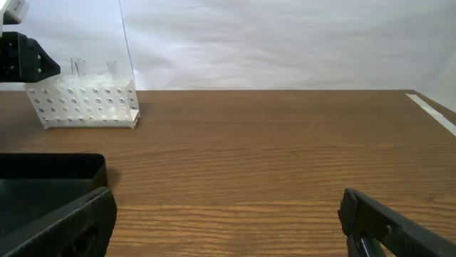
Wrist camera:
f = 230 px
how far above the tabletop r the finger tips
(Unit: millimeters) ~174 mm
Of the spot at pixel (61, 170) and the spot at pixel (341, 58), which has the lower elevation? the spot at pixel (61, 170)
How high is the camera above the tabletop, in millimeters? ~252 mm
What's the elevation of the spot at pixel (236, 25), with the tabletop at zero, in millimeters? ~160 mm
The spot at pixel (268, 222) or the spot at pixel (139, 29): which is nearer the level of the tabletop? the spot at pixel (268, 222)
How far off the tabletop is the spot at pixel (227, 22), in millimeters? ~168 mm
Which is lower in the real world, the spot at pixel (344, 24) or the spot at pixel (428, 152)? the spot at pixel (428, 152)
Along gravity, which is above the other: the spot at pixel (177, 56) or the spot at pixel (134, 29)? the spot at pixel (134, 29)
